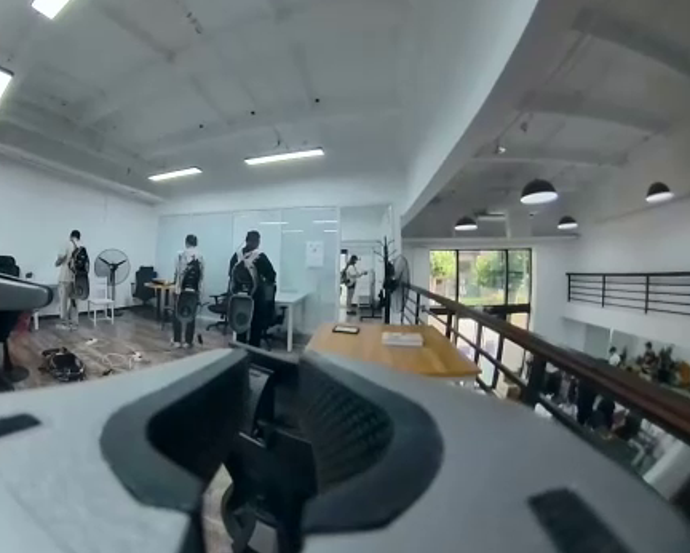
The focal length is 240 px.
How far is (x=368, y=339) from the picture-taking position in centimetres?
188.7

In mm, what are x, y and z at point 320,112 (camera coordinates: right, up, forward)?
(-269, 2486, 3158)

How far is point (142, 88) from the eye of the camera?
187.1 cm

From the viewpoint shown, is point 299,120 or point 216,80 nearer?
point 216,80

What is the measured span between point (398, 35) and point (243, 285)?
3.48 meters

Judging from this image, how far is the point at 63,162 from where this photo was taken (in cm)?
200.6

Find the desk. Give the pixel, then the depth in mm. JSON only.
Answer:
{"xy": [390, 349], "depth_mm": 1687}

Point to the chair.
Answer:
[256, 480]

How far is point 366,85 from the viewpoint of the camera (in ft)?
9.04

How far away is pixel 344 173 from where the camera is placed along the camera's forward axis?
4.30m

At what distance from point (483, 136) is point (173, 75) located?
11.717 feet

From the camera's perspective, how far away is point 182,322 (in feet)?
10.02

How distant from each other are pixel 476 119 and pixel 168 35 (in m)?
3.12

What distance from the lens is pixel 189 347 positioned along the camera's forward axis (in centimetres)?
308.7

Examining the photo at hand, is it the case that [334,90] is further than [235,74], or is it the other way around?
[334,90]

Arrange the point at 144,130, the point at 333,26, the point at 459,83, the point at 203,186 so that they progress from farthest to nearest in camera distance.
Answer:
1. the point at 203,186
2. the point at 144,130
3. the point at 333,26
4. the point at 459,83

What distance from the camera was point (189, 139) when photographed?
3303mm

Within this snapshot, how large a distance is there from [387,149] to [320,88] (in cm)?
186.2

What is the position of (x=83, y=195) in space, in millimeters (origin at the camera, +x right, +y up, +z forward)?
(-5092, 1438, 2786)
